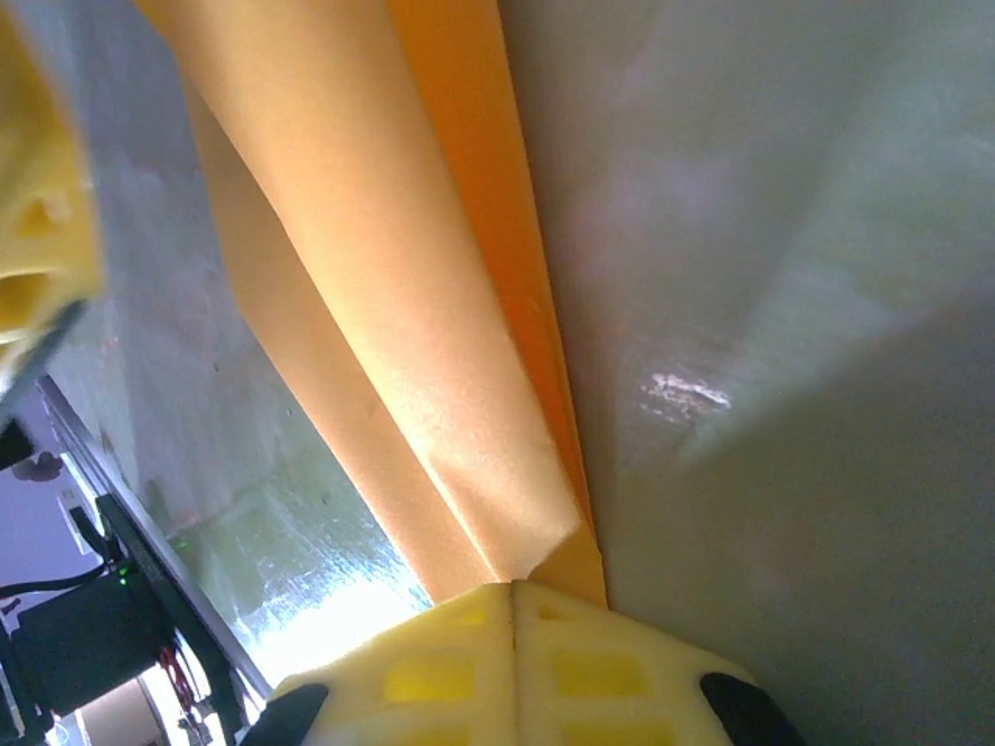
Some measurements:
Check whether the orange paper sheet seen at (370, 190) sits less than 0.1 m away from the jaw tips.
Yes.
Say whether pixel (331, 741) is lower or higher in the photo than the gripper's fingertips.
Lower.
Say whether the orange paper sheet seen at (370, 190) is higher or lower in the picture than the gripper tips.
Higher.
